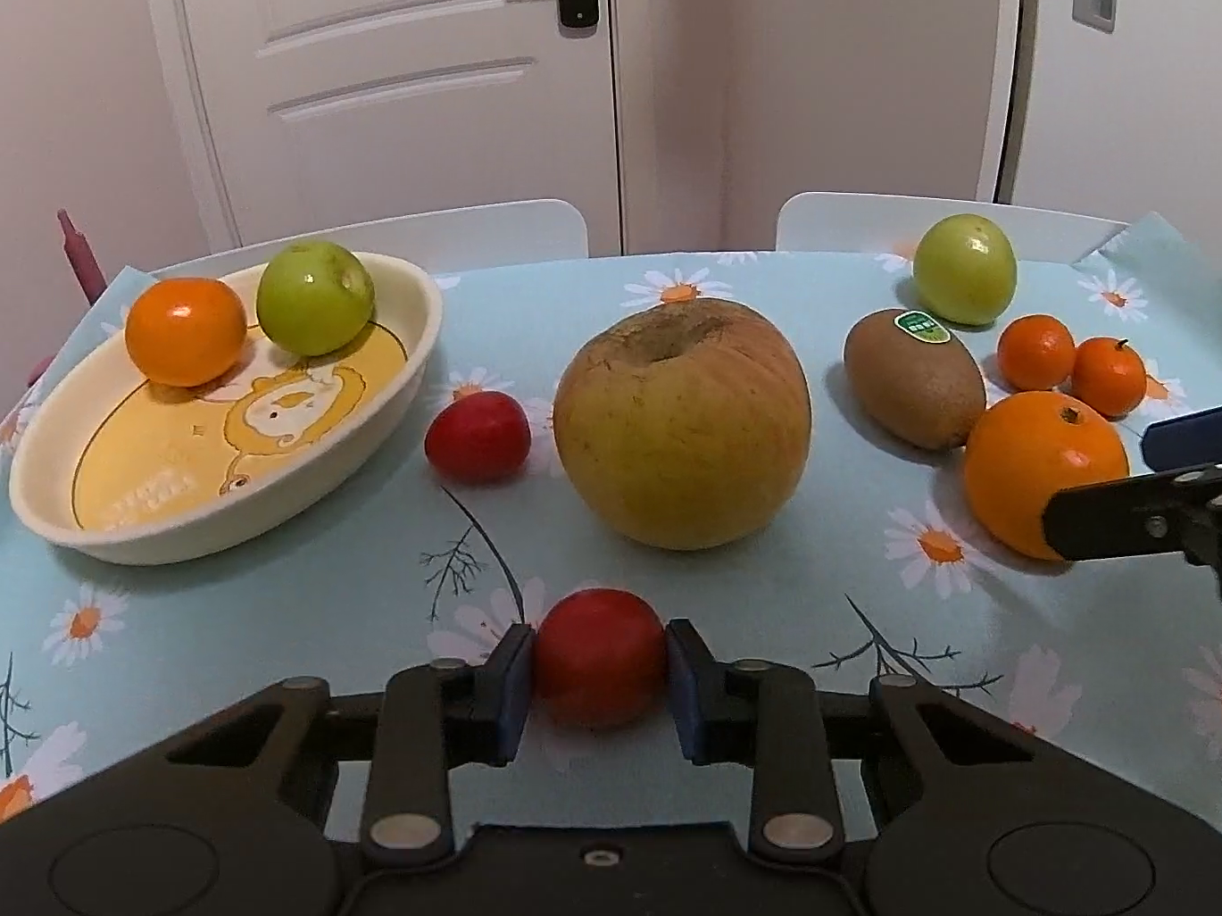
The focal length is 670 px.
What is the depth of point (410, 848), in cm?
5.8
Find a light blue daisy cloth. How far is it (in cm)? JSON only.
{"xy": [253, 630], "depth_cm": 17.9}
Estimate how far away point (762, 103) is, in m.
0.82
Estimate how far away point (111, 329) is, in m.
0.27
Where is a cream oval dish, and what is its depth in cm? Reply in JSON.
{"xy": [56, 487], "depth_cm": 20.8}
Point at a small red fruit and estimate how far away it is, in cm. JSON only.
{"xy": [599, 657], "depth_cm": 13.6}
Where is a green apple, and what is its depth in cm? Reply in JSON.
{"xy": [313, 297], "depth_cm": 25.1}
